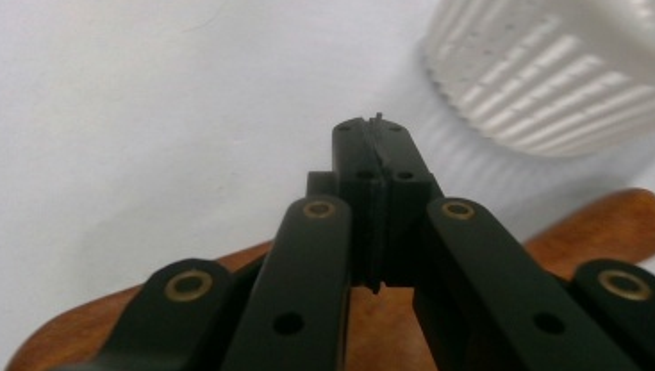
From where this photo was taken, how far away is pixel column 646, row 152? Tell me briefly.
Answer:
Roughly 172mm from the viewpoint.
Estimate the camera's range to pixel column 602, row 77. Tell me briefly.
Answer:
Somewhere near 97mm.
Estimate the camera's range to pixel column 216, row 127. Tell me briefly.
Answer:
164mm from the camera.
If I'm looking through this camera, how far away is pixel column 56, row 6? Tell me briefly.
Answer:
170mm from the camera.
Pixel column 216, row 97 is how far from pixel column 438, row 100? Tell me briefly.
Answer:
My estimate is 96mm.
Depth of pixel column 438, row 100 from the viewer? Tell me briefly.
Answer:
171mm, roughly.
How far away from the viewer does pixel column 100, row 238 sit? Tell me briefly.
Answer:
153mm from the camera.
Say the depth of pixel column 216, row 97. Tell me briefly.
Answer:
Pixel column 216, row 97 sits about 166mm away.
